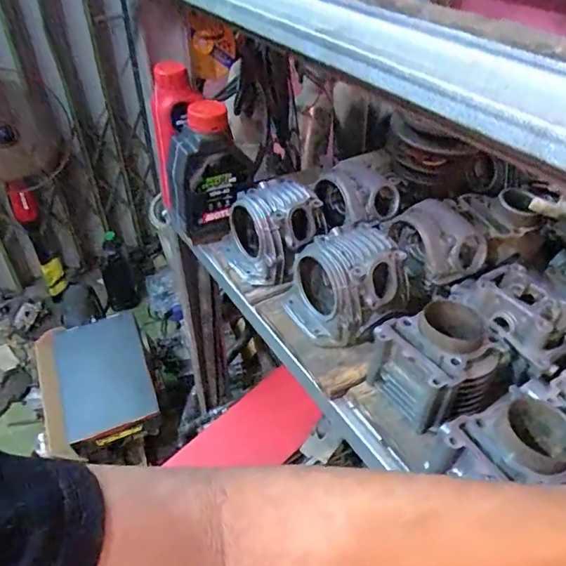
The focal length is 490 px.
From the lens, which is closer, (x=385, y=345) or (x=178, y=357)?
(x=385, y=345)

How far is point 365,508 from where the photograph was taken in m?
0.290

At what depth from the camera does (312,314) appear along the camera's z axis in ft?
1.995

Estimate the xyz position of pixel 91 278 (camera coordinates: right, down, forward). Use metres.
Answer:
(-0.830, -0.020, 2.138)

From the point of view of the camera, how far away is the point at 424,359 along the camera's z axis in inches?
19.84

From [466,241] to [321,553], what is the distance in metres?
0.466

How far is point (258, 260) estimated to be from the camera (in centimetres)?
66.8

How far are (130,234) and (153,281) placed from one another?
1.495 feet

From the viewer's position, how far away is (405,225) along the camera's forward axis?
0.662 metres

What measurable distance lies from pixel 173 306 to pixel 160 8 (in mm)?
1578

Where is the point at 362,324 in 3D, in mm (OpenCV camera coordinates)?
(92, 48, 574)

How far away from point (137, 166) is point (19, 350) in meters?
0.860

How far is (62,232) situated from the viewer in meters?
2.007

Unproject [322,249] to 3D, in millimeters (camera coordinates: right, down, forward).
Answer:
(47, -40, 587)

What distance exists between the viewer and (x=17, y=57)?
6.645ft

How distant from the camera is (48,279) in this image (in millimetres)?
2050

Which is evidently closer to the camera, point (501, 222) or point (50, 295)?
point (501, 222)

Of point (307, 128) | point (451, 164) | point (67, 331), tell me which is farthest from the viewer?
point (67, 331)

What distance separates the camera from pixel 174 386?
169.7cm

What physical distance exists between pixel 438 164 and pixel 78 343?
1.177 m

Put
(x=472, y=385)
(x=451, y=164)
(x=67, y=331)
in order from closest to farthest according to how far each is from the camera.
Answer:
(x=472, y=385), (x=451, y=164), (x=67, y=331)

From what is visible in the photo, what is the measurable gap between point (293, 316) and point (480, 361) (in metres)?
0.223

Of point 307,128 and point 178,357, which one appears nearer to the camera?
point 307,128
